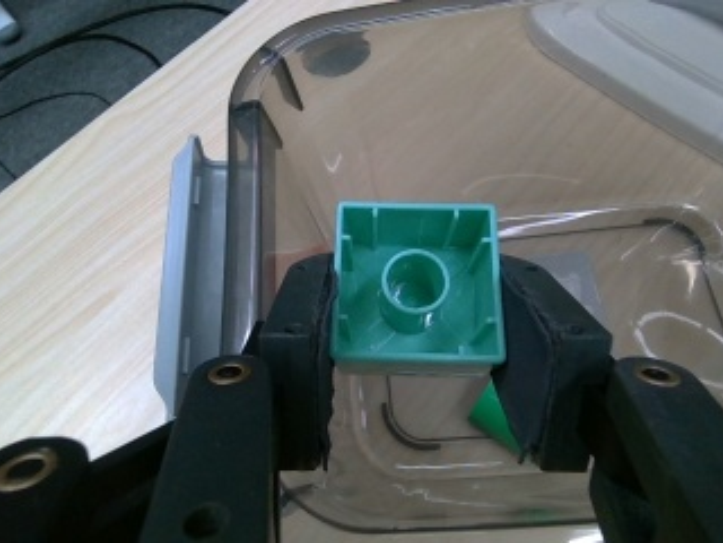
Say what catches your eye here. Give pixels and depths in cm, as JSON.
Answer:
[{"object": "green block", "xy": [416, 283], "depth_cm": 12.1}]

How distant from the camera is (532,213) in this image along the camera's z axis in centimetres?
26.8

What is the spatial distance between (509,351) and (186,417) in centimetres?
5.8

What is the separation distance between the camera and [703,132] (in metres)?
0.268

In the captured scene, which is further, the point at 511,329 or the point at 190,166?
the point at 190,166

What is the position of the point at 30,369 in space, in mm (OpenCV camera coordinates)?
(-178, 53, 265)

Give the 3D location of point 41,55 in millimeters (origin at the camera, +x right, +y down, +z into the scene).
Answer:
(-819, -553, 1261)

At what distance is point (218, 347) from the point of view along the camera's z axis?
0.424 feet

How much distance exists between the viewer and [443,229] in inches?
4.61

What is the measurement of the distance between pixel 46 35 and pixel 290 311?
1581mm

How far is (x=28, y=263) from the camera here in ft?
0.954

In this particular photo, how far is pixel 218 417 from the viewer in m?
0.063

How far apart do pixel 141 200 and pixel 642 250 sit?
0.287 m

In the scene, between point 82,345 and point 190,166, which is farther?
point 82,345

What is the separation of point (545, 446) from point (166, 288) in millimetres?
106

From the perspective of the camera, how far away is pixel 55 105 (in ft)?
3.915

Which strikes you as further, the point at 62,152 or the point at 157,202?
the point at 62,152

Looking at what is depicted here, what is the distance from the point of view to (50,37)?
1.284 metres
